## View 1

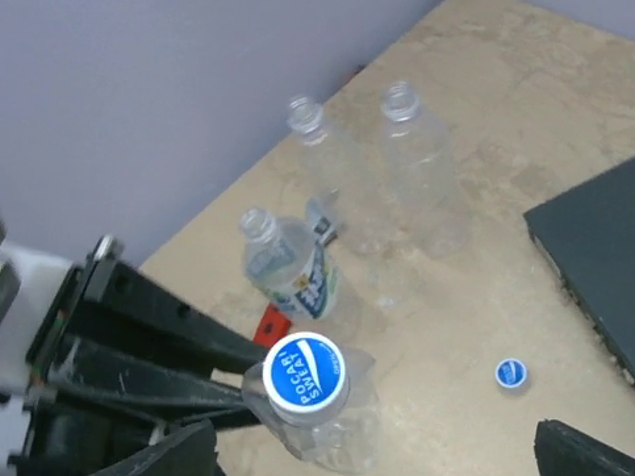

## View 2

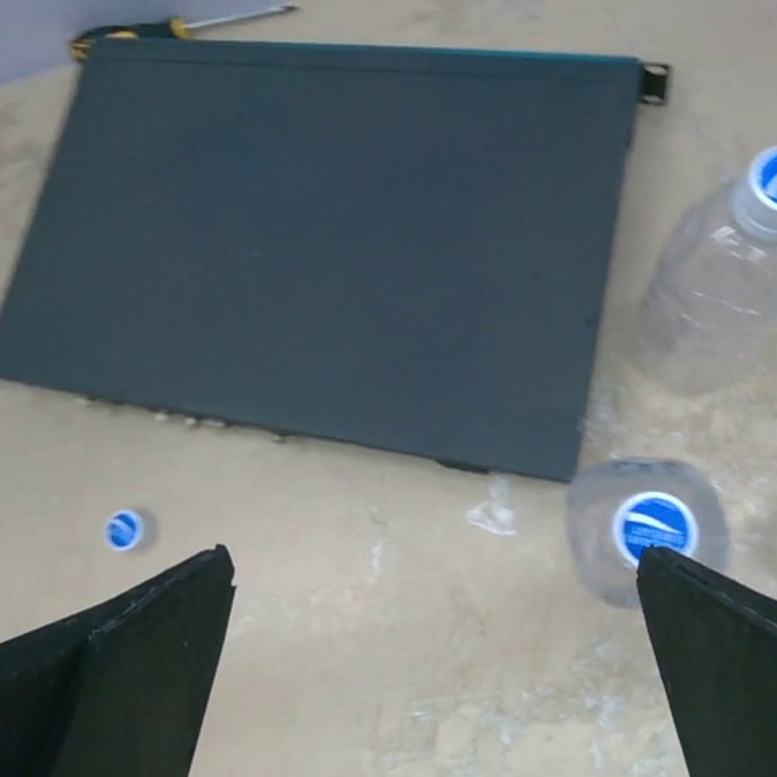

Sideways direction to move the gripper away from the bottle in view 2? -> left
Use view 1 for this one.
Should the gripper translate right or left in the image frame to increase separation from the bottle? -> left
